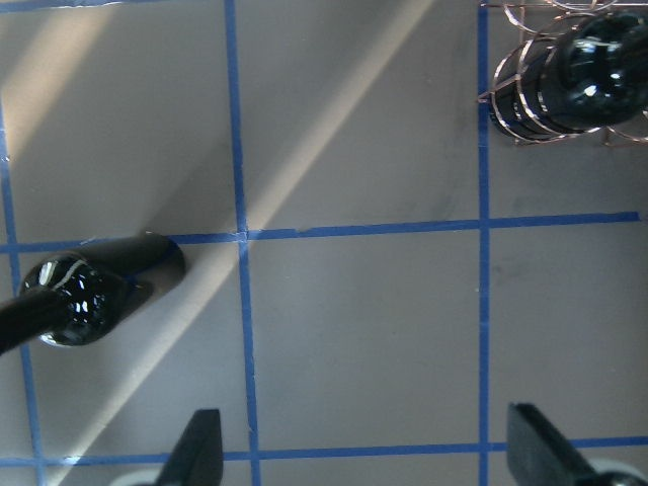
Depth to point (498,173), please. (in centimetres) 46.1cm.
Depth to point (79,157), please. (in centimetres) 47.0cm.
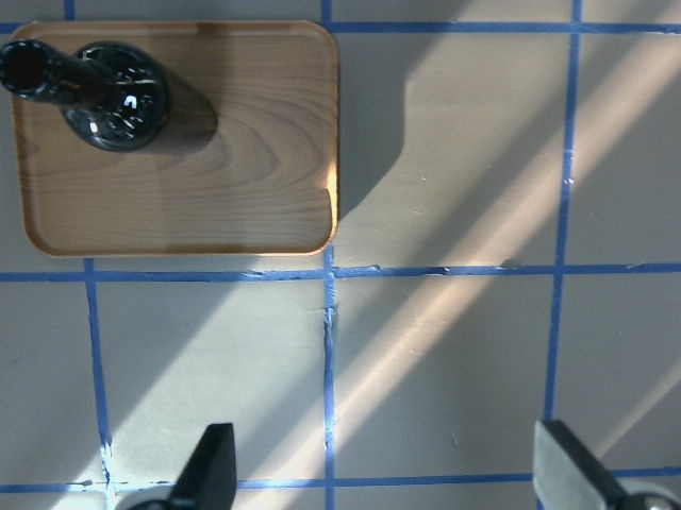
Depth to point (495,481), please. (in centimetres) 55.2cm.
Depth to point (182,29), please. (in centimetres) 46.2cm.
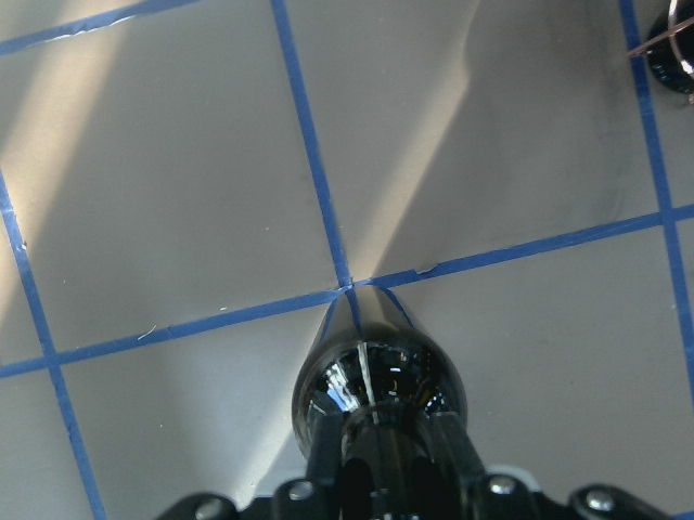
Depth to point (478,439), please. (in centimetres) 39.1cm.
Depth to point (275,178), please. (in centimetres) 37.5cm.
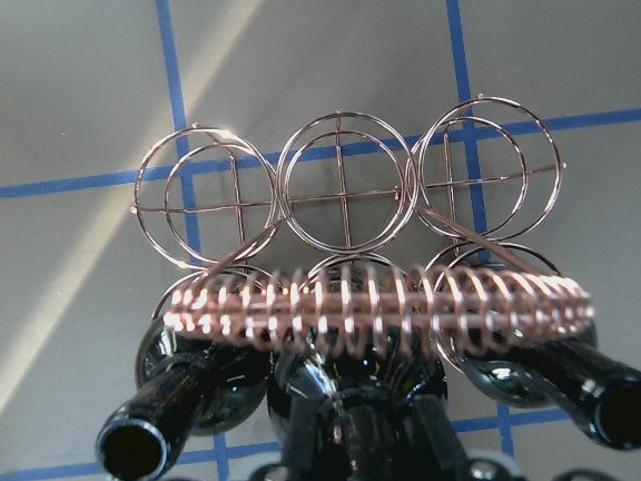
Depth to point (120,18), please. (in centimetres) 42.5cm.
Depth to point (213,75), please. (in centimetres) 42.4cm.
